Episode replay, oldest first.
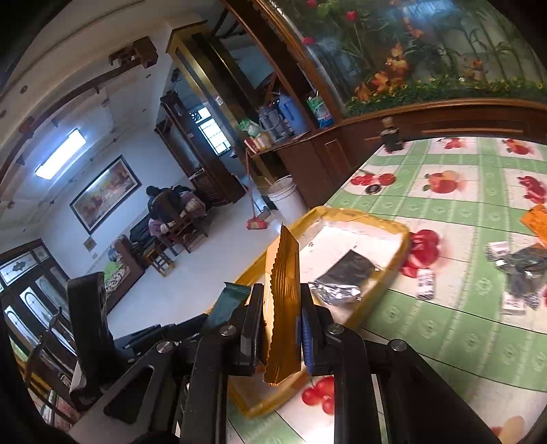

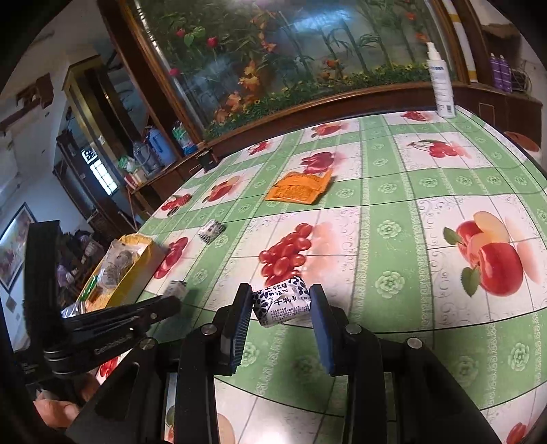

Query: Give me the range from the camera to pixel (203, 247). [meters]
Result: 0.28 metres.
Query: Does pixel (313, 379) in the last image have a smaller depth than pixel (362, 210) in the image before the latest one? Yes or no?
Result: Yes.
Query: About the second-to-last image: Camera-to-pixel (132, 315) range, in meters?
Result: 2.49 metres.
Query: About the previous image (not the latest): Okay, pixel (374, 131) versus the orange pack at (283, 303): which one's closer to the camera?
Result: The orange pack at (283, 303).
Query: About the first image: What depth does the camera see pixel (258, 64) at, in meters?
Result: 3.25 metres.
